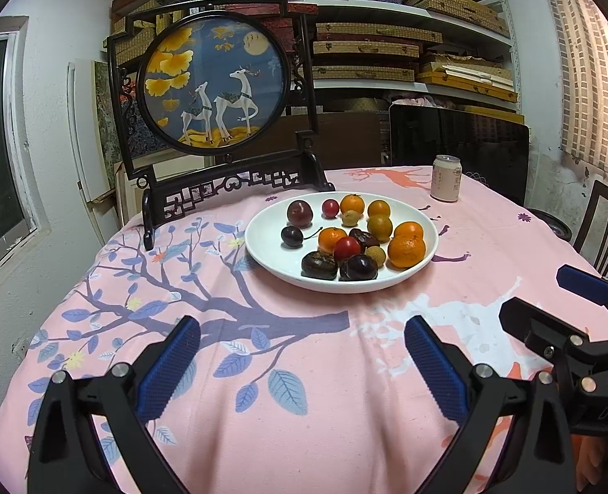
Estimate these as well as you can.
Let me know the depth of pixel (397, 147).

109.8 cm

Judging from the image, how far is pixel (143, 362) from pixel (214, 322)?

17.6 cm

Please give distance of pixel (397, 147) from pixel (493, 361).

113.5 cm

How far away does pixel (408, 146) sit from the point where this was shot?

108.5 cm

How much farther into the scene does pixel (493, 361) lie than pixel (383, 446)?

3.7 cm

